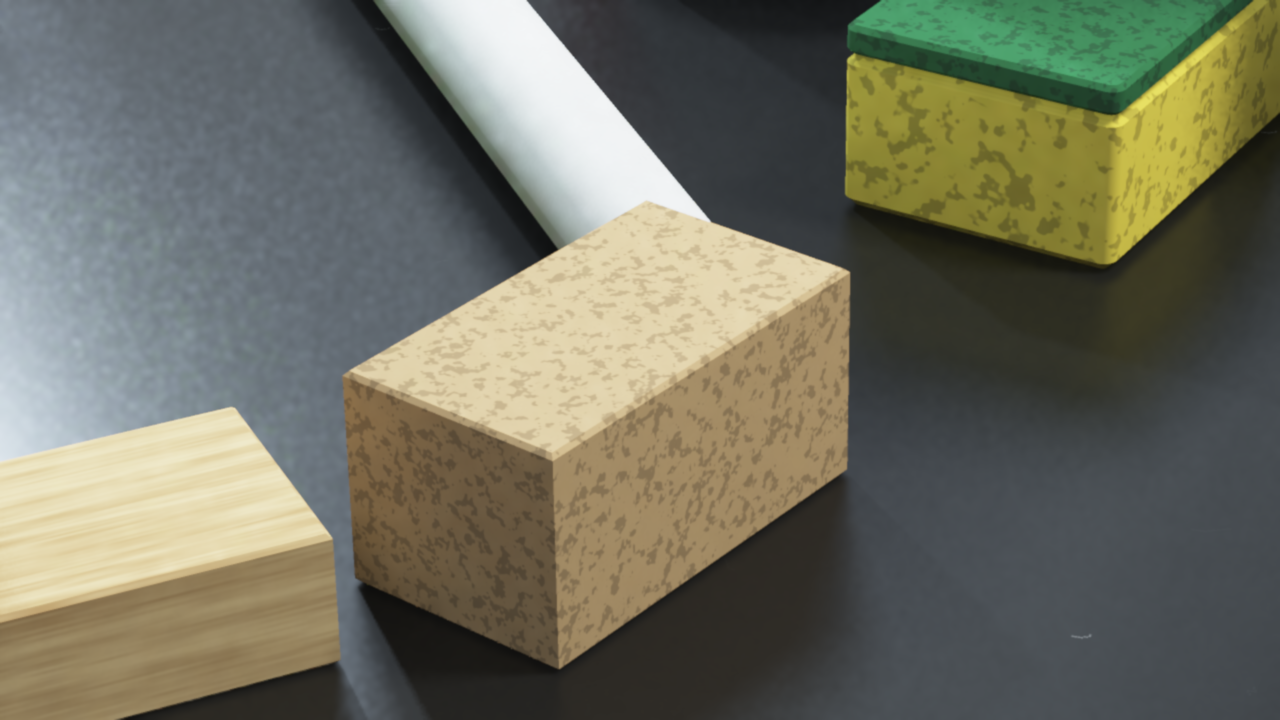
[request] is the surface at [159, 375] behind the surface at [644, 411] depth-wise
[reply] Yes
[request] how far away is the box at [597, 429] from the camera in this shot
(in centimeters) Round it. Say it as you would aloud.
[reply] Fifty-six centimetres
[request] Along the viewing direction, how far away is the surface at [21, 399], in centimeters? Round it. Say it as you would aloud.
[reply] Sixty-five centimetres
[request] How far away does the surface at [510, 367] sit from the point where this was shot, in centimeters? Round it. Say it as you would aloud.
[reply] Fifty-eight centimetres
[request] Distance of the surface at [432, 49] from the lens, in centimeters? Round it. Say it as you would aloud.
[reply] Seventy-four centimetres
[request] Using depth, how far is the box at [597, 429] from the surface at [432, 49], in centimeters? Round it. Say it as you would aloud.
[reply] Nineteen centimetres
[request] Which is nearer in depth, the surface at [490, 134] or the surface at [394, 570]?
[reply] The surface at [394, 570]
